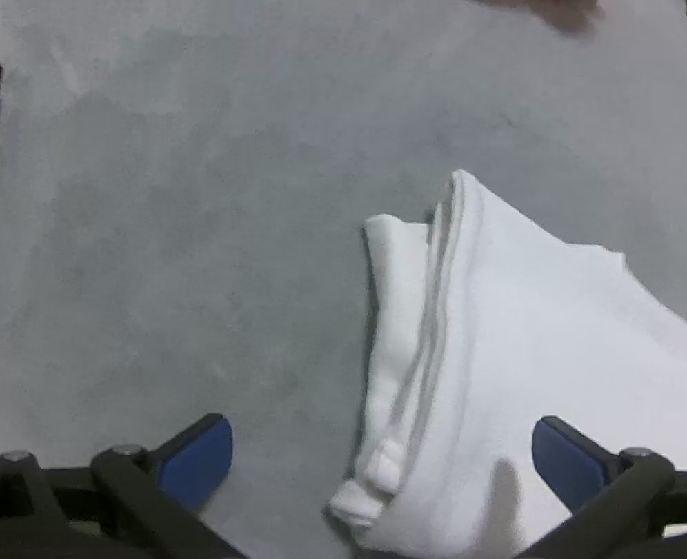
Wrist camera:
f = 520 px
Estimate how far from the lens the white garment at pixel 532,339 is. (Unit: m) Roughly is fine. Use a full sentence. The z-distance from the camera to the white garment at pixel 532,339 is 0.20 m.
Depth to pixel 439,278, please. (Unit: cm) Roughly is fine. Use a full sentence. The z-distance from the camera to pixel 439,278 is 19 cm.
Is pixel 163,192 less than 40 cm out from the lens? yes
